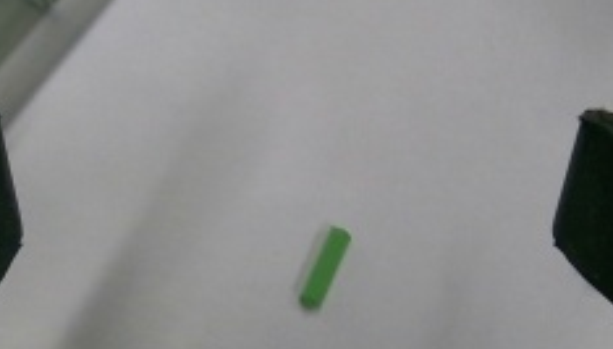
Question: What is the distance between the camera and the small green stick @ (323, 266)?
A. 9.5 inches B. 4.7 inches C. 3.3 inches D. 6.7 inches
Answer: D

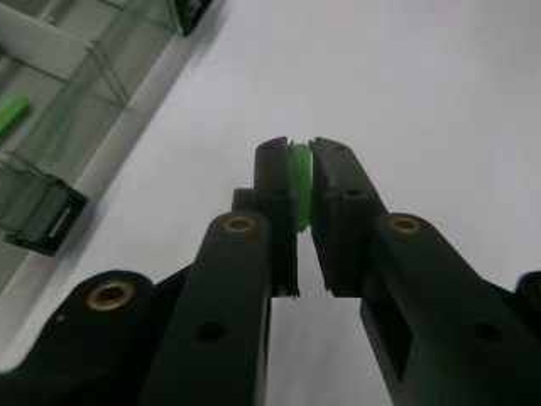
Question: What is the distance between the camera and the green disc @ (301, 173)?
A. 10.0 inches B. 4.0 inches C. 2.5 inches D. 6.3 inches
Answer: B

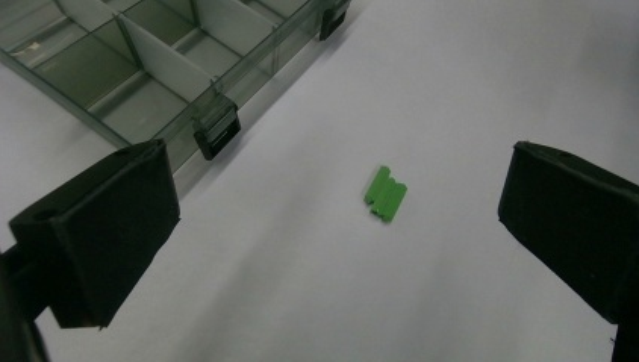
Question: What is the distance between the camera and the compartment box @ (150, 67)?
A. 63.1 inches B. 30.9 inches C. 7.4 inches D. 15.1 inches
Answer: C

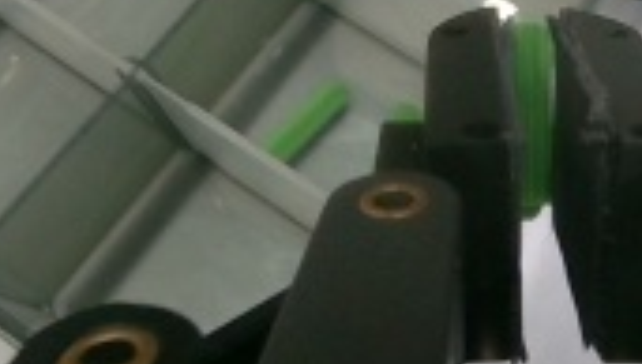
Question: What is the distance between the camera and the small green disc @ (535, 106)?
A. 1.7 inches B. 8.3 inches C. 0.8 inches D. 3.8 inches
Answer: D

